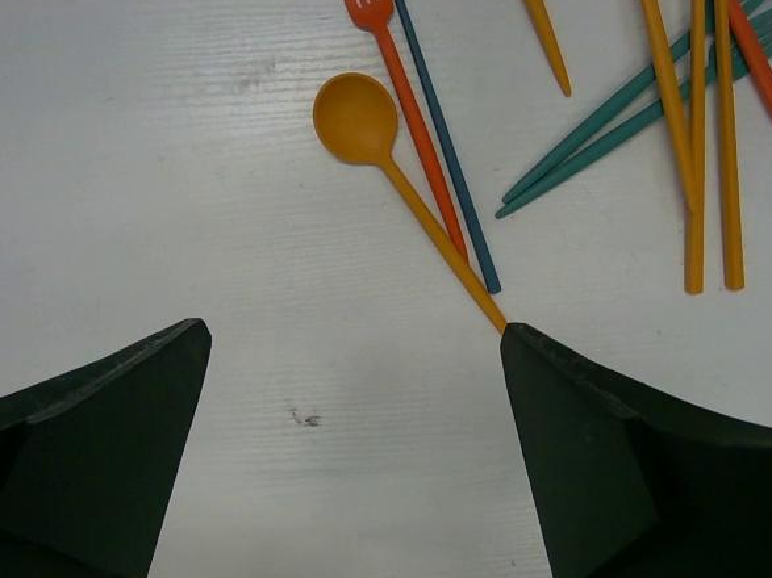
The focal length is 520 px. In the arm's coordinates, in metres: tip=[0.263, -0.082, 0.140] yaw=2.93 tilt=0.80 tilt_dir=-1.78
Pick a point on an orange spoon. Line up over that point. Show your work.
Orange spoon: at (412, 200)
Going straight down, the gripper lands at: (363, 285)
Offset right in the picture ≈ 0.025 m
Offset up in the picture ≈ 0.045 m
Picture right, in the arm's axes = (cos(yaw), sin(yaw)) = (cos(2.93), sin(2.93)) = (-0.978, 0.210)
Picture up, in the arm's axes = (-sin(yaw), cos(yaw)) = (-0.210, -0.978)
Move = offset right × picture right + offset up × picture up = 0.025 × (-0.978, 0.210) + 0.045 × (-0.210, -0.978) = (-0.034, -0.039) m
Target = tip + move = (0.263, -0.082) + (-0.034, -0.039) = (0.229, -0.121) m
Distance to move = √((-0.034)² + (-0.039)²) = 0.052 m
Lined up already (within 0.02 m)? 0.052 ≥ 0.02, so no
